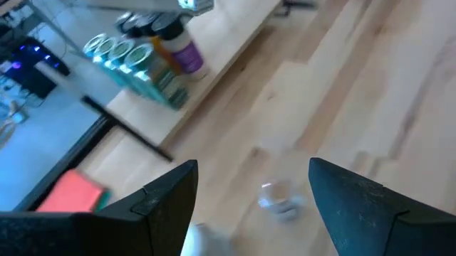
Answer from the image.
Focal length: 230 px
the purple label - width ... 3.7cm
